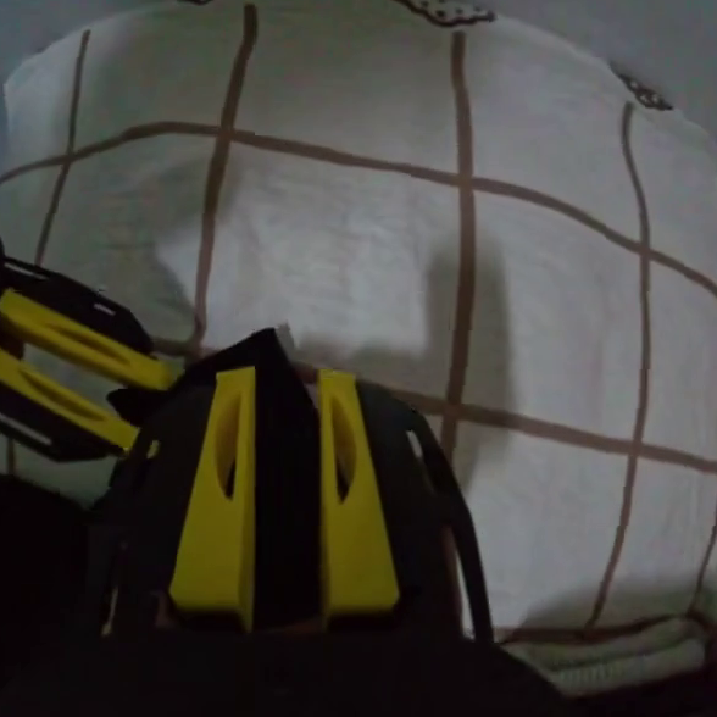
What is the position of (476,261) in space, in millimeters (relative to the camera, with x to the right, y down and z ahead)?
(94, -78, 264)

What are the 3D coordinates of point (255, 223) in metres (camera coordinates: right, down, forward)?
(-0.077, -0.109, 0.253)

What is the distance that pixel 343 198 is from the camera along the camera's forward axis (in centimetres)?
26.0

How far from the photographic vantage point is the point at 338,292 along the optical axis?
0.834 feet

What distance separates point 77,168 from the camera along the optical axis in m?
0.249

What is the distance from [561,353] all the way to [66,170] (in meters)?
0.507

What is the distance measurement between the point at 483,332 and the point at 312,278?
136mm

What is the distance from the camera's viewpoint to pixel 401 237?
0.856 ft

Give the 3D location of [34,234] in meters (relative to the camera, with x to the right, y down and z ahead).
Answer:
(-0.326, -0.152, 0.243)

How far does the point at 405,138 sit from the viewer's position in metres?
0.265

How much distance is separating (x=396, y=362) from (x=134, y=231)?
24.8 cm

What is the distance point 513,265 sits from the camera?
0.266m

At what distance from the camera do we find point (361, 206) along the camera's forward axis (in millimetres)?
260

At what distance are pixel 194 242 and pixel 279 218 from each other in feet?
0.234

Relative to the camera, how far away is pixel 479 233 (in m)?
0.265

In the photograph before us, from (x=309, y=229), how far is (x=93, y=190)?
22.3 centimetres

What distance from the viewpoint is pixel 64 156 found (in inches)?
9.84

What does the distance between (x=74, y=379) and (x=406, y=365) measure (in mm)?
286
